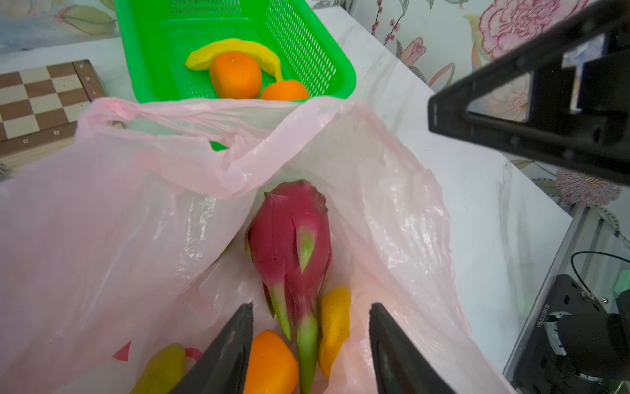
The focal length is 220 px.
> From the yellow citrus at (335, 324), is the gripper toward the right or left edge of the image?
left
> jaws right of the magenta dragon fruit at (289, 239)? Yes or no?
Yes.
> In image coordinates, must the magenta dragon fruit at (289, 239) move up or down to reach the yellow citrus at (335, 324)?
down
